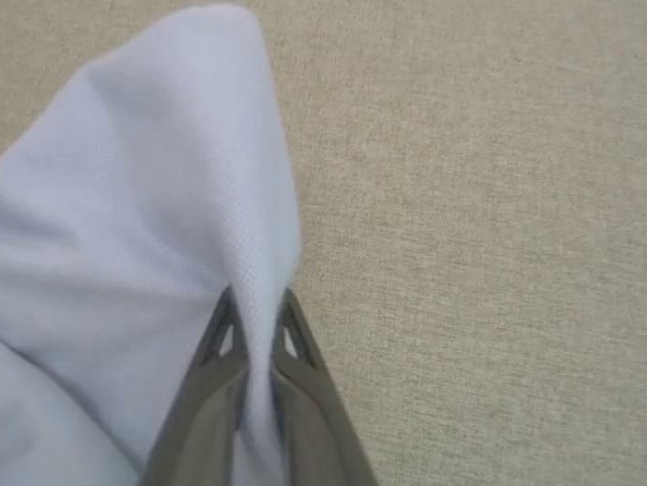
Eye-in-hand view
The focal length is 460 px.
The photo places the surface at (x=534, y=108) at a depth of 24.0 cm.
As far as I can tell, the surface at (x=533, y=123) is 23.6 cm from the camera.
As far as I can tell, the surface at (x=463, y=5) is 26.7 cm from the camera.
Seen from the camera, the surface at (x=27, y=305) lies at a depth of 11.1 cm.
